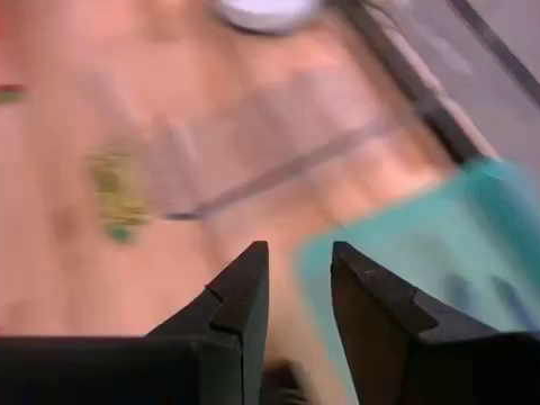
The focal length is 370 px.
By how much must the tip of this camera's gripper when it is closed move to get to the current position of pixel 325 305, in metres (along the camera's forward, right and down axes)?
(0.184, 0.033, 0.065)

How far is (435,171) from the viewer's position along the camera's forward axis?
34.0 cm

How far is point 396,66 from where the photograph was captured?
37.4cm

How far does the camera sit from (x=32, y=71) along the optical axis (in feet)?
1.245

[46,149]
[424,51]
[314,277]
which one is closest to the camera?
[314,277]

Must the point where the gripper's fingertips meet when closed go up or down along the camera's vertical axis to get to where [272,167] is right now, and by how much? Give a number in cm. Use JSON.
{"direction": "up", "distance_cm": 5.0}

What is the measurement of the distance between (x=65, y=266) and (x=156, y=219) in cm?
8.2

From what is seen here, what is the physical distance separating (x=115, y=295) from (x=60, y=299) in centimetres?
4.4

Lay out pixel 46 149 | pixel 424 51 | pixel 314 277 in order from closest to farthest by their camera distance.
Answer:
pixel 314 277 < pixel 46 149 < pixel 424 51

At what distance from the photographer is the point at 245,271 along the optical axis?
0.274ft

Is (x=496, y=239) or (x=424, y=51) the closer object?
(x=496, y=239)

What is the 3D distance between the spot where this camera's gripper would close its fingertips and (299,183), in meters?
0.228

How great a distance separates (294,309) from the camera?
0.292m

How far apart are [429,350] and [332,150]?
0.302 m

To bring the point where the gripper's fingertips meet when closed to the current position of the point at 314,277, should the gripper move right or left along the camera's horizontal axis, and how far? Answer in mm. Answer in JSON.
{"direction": "right", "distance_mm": 25}

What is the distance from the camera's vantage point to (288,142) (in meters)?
0.350

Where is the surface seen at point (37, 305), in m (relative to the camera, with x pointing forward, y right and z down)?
(0.291, -0.185, 0.082)

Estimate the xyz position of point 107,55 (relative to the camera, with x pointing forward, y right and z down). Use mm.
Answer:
(389, -174, -157)

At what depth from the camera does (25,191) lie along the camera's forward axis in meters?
0.328

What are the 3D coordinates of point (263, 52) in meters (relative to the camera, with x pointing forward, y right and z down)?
(0.393, -0.007, -0.162)

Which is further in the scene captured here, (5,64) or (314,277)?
(5,64)

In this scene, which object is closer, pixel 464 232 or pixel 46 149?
pixel 464 232

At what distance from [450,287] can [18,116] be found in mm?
428

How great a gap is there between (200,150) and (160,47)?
138mm

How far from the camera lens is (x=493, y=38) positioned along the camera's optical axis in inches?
15.44

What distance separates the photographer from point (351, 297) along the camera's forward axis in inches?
3.43

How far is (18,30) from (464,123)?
477 mm
